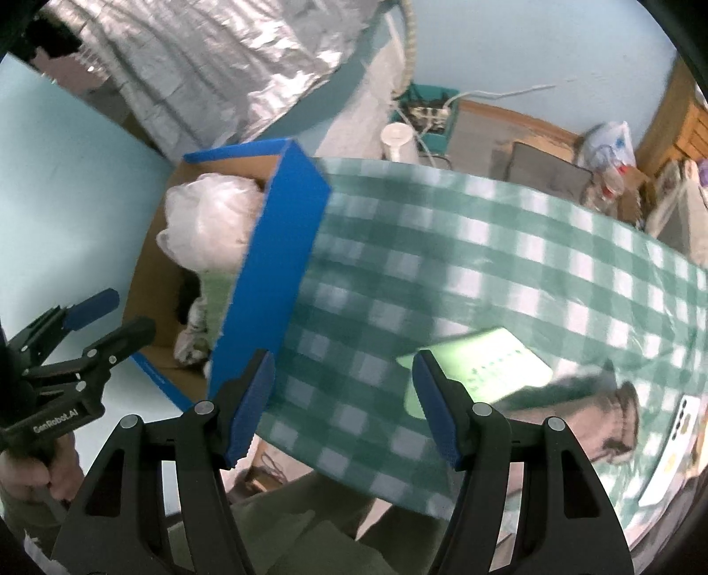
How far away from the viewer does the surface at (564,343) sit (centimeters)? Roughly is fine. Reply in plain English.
The camera is separated from the surface at (564,343) by 21 centimeters.
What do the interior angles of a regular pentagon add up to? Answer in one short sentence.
They add up to 540 degrees.
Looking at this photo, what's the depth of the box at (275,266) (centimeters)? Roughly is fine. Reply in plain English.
The box at (275,266) appears at a camera distance of 27 centimeters.
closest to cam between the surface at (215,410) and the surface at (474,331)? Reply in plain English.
In this photo, of the surface at (215,410) and the surface at (474,331), the one closer to the camera is the surface at (215,410).
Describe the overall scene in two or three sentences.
A table with a green and white checked covering holds a light green item, a brown fabric item and an open cardboard box with blue sides. The box contains a white plastic bag and some fabric. Black gripper jaws reach in from below, and there is household clutter by a light blue wall behind the table.
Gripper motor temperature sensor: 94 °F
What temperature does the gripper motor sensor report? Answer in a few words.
94 °F
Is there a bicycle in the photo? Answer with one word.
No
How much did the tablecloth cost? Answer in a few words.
Can't tell from the photo.
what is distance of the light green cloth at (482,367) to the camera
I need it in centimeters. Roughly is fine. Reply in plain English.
From the viewpoint of this photo, the light green cloth at (482,367) is 23 centimeters away.
